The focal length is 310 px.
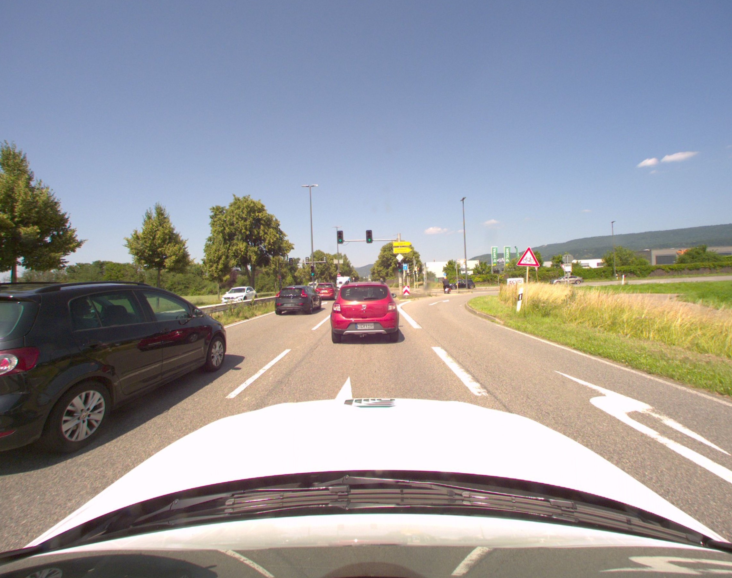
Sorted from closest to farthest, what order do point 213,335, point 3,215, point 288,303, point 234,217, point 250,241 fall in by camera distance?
point 213,335 → point 288,303 → point 3,215 → point 234,217 → point 250,241

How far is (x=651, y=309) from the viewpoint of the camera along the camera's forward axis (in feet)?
28.8

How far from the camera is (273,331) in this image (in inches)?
395

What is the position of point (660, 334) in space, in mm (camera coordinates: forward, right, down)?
(7480, 6978, 1052)

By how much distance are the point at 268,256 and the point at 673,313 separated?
5461cm

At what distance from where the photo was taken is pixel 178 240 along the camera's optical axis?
104 ft

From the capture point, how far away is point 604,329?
28.6ft

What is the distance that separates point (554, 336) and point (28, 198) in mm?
26770

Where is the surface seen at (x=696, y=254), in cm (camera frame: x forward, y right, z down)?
(5577, 5885, -614)

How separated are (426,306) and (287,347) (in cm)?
1273

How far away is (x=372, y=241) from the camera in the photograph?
3392cm

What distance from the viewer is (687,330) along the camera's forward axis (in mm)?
7249

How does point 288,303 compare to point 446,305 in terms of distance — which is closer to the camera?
point 288,303

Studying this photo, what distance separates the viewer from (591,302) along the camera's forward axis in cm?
1058

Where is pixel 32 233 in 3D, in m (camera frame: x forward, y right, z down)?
(17.76, -19.15, -3.13)

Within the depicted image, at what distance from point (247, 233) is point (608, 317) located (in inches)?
1921

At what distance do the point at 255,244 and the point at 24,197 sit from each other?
36671mm

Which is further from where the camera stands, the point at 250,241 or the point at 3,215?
the point at 250,241

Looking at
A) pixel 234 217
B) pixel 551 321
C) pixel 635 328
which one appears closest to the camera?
pixel 635 328

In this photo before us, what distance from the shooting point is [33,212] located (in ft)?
58.8

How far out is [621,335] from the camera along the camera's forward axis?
783 cm

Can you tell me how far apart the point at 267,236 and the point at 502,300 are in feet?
136

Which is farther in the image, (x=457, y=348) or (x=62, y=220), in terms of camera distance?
(x=62, y=220)
